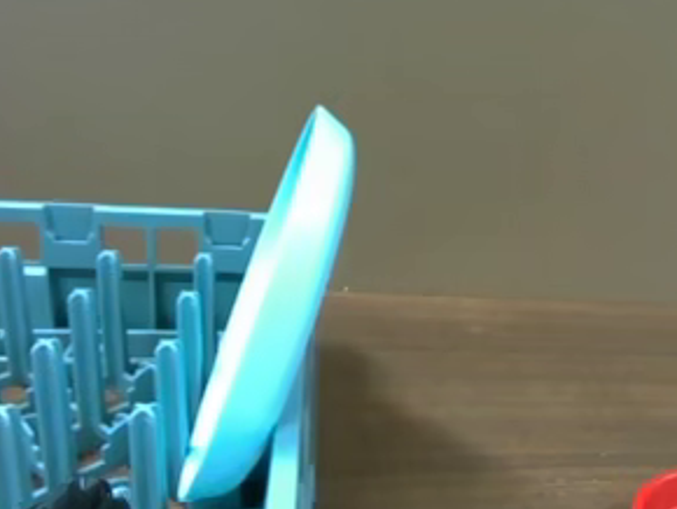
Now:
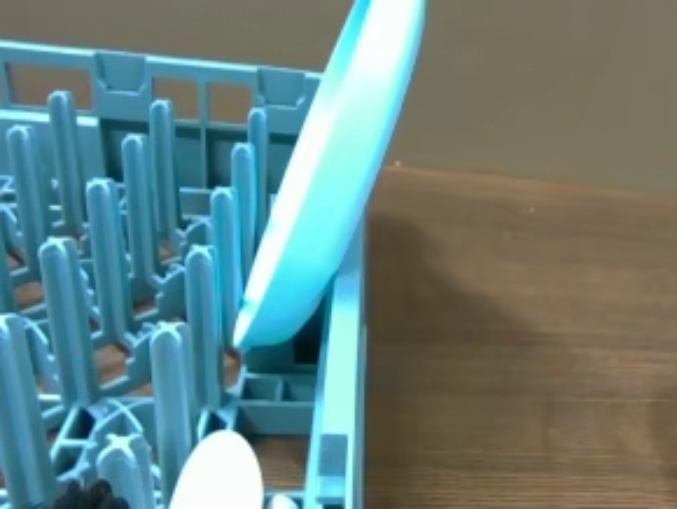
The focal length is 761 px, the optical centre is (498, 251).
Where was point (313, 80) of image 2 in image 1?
[258, 221]
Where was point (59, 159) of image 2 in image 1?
[5, 311]
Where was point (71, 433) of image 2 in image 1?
out of view
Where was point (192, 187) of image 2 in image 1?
[140, 329]
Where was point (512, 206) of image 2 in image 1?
[458, 327]
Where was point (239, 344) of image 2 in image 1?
[184, 496]
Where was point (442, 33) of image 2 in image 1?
[383, 166]
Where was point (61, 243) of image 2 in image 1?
[4, 411]
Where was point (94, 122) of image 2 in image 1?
[42, 271]
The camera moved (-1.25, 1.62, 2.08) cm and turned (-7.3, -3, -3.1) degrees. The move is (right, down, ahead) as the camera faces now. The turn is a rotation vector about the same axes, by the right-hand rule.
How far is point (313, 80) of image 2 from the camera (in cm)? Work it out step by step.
Match in image 1: (258, 221)
Lens distortion: small
Without the rotation = (258, 221) rotated by (7.3, 3, 3.1) degrees = (303, 112)
Disparity in y = 112 - 80 = 32 px
Pixels from centre = 112 - 251 = -139 px
Depth = (focal length · move down - pixels from centre · move ahead) / disparity = (761 · 1.62 - (-139) · 2.08) / 32 = (1232.82 - (-289.12)) / 32 = 1521.94 / 32 = 47.6 cm
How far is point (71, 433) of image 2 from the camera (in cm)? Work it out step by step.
Match in image 1: out of view, so can't triangulate
Depth ≈ 29.9 cm
